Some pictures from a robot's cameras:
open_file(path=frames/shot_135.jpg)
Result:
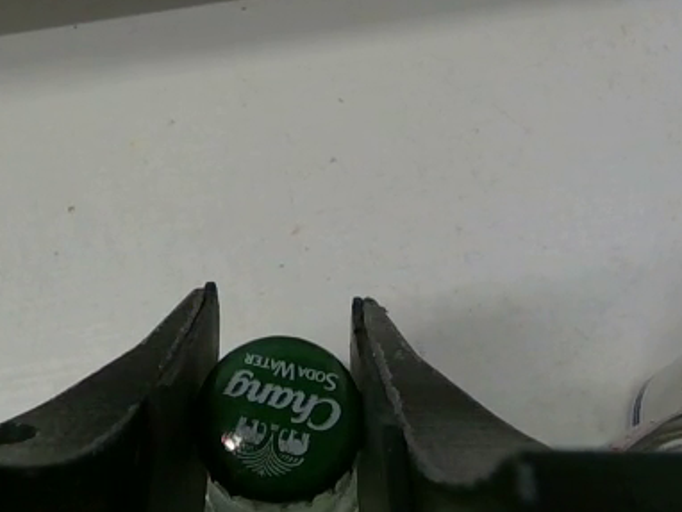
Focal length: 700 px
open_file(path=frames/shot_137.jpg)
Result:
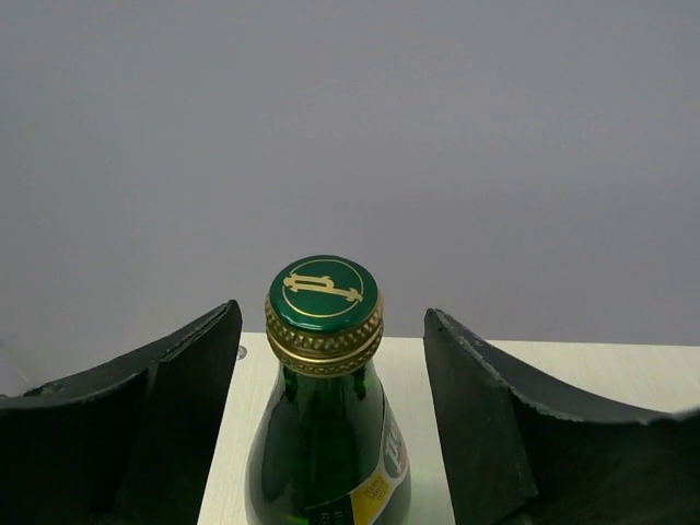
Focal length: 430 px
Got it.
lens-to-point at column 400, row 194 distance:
15 inches
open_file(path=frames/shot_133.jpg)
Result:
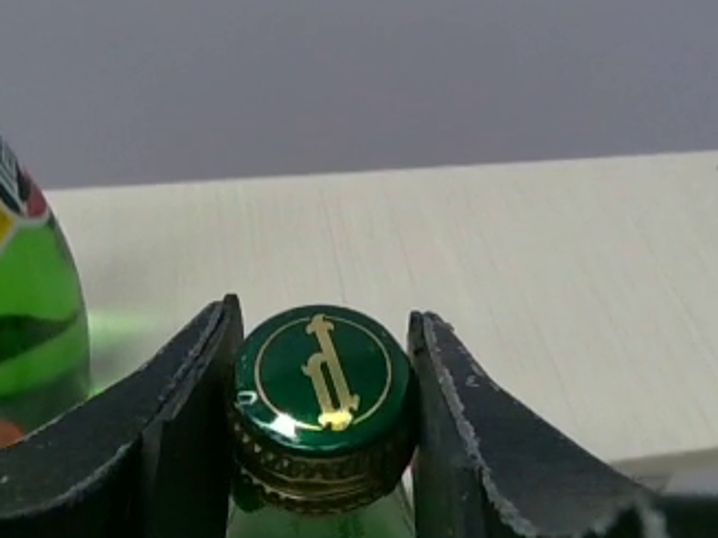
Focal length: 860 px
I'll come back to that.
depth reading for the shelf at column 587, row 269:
17 inches
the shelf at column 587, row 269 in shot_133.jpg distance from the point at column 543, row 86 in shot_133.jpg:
9 inches
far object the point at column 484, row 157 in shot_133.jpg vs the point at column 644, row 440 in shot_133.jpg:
the point at column 484, row 157 in shot_133.jpg
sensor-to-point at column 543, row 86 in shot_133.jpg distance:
25 inches
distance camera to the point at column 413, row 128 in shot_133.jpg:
25 inches
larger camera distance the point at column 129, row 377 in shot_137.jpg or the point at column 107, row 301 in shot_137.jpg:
the point at column 107, row 301 in shot_137.jpg
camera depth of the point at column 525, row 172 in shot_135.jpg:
13 inches
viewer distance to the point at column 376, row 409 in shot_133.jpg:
4 inches
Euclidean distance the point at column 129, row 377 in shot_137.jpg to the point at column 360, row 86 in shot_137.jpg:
12 inches
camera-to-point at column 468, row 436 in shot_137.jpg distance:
4 inches
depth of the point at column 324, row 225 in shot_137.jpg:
16 inches
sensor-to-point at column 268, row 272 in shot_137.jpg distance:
18 inches
